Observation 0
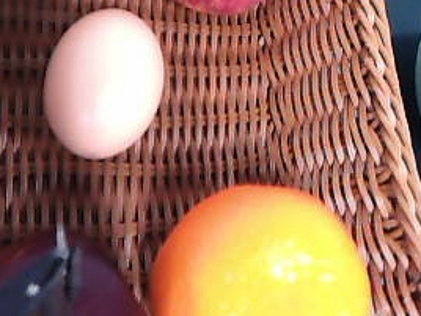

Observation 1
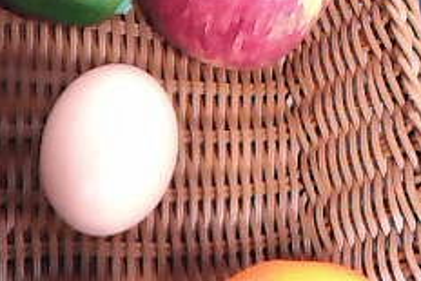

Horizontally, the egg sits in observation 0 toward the left.
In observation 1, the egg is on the left.
